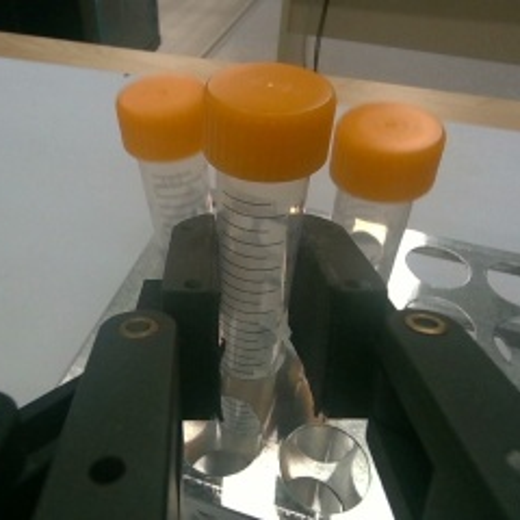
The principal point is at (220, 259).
What are the camera-frame x, y, z coordinates of the orange-capped tube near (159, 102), in m? The axes are x right, y down, z forward.
=> -0.013, -0.033, 0.100
